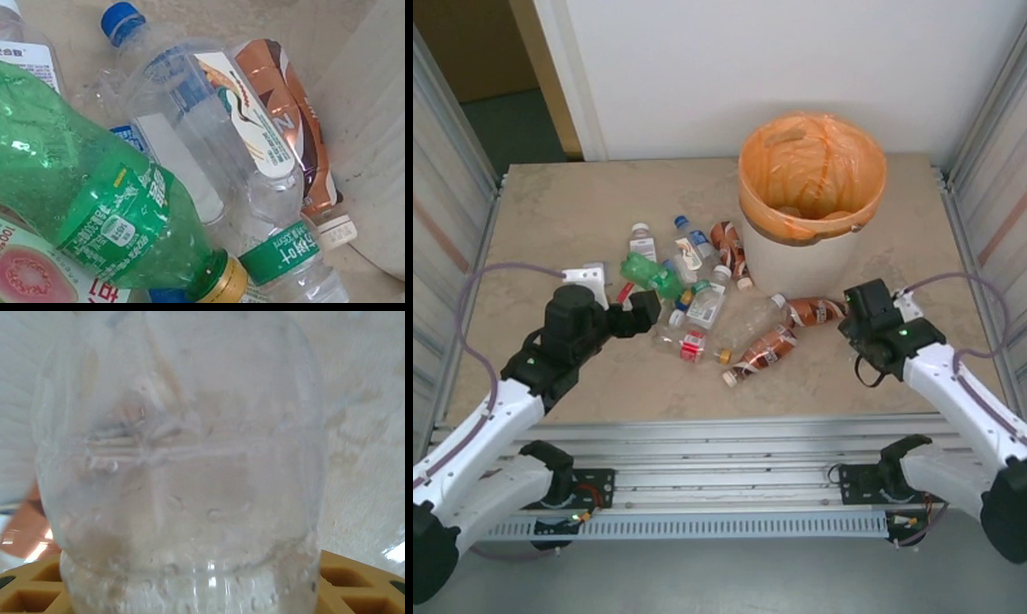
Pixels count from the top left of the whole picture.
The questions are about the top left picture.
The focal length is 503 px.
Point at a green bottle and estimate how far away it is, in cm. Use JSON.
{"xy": [81, 203], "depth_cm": 21.2}
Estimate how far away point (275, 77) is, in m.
0.363
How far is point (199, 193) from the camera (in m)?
0.264
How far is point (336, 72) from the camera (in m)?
0.385
